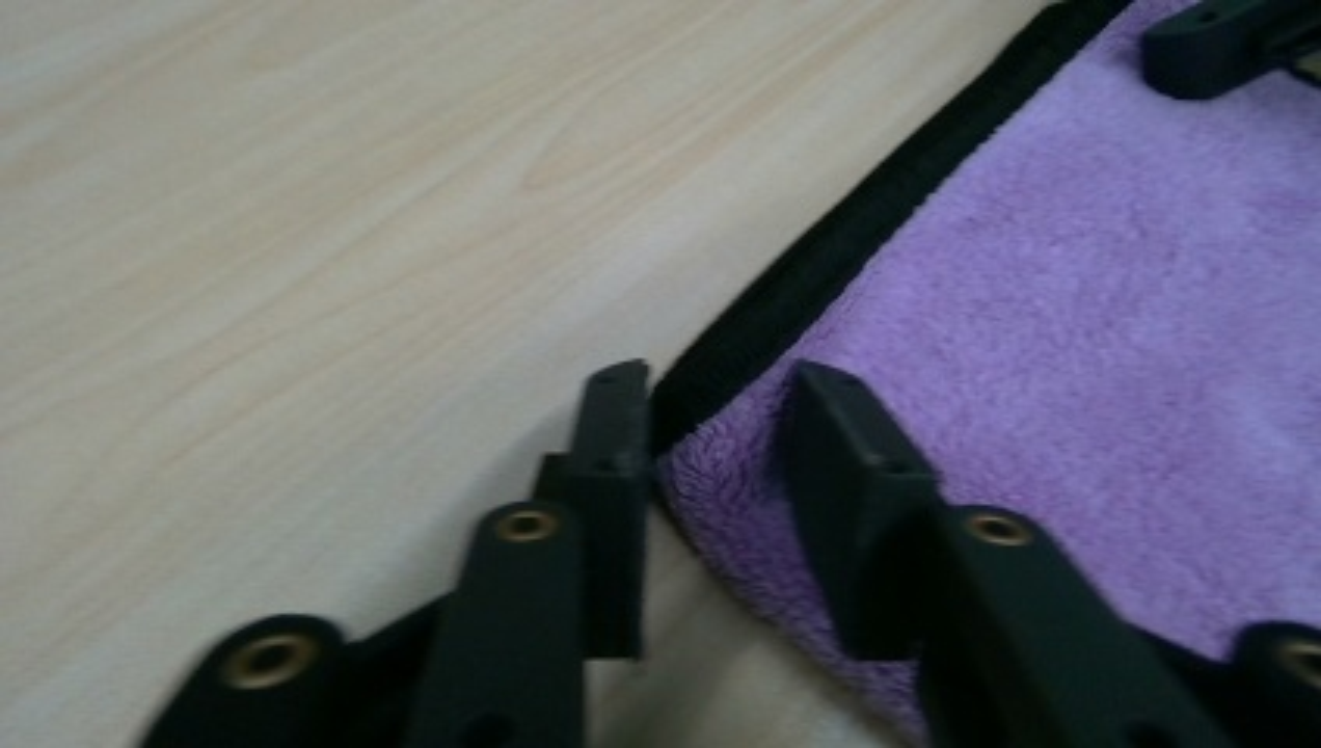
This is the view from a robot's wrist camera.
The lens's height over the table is 0.109 m.
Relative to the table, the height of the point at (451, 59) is 0.000 m.
